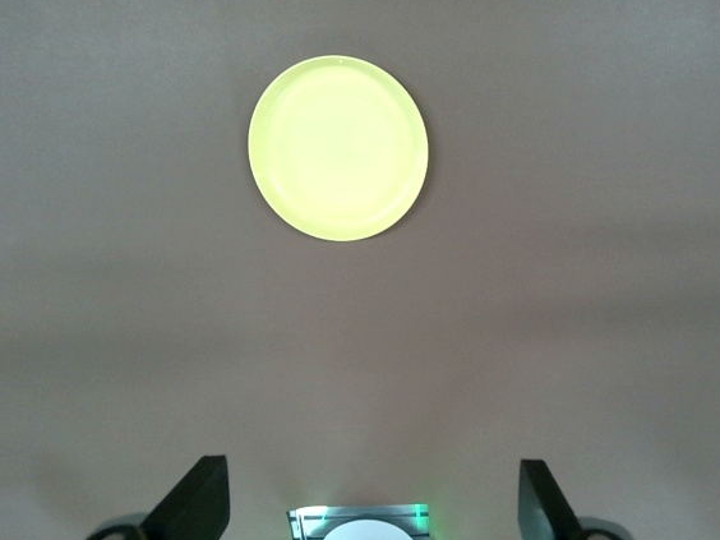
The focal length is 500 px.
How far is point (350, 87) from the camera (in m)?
0.499
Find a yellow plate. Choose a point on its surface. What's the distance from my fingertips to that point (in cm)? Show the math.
Where the fingertips would meet: pixel (379, 471), depth ≈ 16.4 cm
Yellow plate: pixel (338, 142), depth ≈ 51.9 cm
Ahead = object depth − fingertip depth = 51.9 − 16.4 = 35.5 cm
Right of the fingertips ≈ -6.6 cm
Down from the fingertips ≈ -21.7 cm
Total distance = √(ahead² + right² + down²) = √(35.5² + (-6.6)² + (-21.7)²) = 42.1 cm
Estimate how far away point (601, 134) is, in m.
0.518
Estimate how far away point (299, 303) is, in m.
0.582
